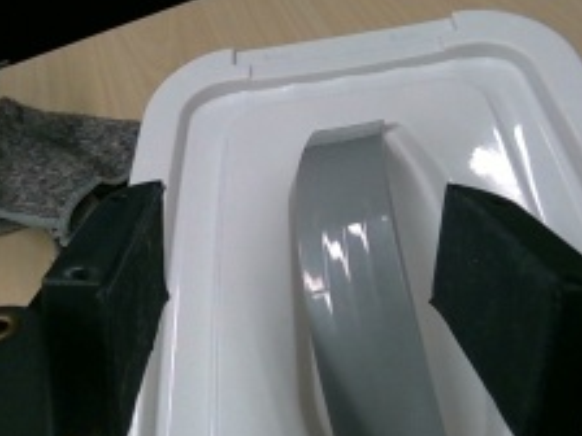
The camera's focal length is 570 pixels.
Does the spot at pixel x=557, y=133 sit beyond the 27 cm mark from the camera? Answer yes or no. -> No.
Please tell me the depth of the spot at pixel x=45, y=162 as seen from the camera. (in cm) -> About 33 cm.
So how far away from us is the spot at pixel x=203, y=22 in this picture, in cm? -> About 48 cm.
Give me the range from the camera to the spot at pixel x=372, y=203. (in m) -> About 0.15 m.
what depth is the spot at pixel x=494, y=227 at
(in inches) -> About 3 in.
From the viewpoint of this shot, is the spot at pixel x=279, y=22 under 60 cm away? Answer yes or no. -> Yes.
